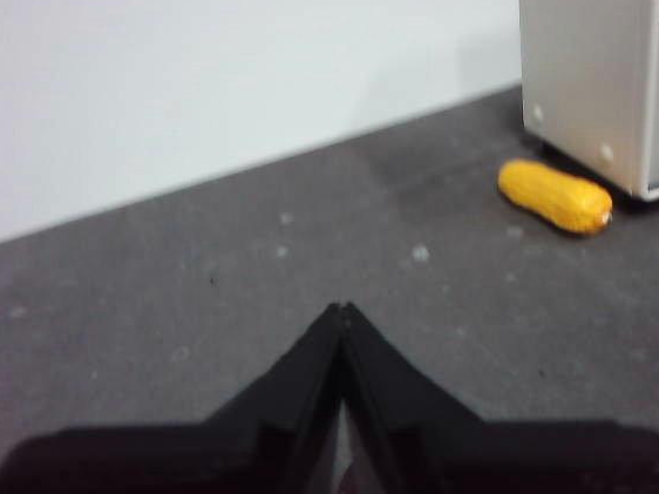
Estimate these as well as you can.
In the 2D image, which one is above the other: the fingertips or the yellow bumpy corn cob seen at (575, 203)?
the yellow bumpy corn cob seen at (575, 203)
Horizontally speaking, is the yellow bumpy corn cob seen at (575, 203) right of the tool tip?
yes
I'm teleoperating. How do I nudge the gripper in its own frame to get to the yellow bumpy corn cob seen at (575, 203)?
right: 7.8 inches, down: 3.2 inches and forward: 12.8 inches
